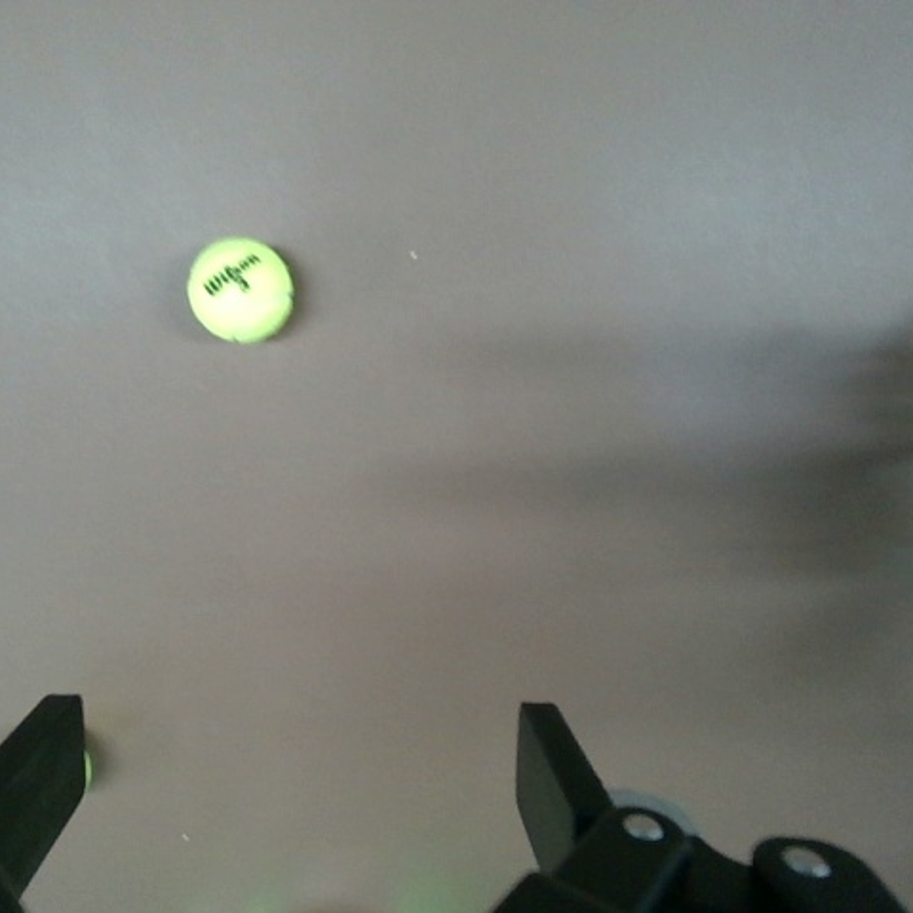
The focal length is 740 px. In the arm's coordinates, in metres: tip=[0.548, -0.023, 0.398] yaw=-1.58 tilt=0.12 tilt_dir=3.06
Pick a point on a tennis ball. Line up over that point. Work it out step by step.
Tennis ball: pixel (238, 286)
Spot straight below the gripper: (339, 436)
Offset right in the image ≈ -0.061 m
Offset up in the image ≈ 0.109 m
Image right, in the arm's axes = (cos(yaw), sin(yaw)) = (cos(-1.58), sin(-1.58)) = (-0.009, -1.000)
Image up, in the arm's axes = (-sin(yaw), cos(yaw)) = (1.000, -0.009)
Move = offset right * image right + offset up * image up = -0.061 * (-0.009, -1.000) + 0.109 * (1.000, -0.009) = (0.110, 0.060) m
Goal = tip + move = (0.548, -0.023) + (0.110, 0.060) = (0.658, 0.037) m
Distance to move = sqrt(0.110^2 + 0.060^2) = 0.125 m
Lined up already (within 0.02 m)? 0.125 >= 0.02, so no
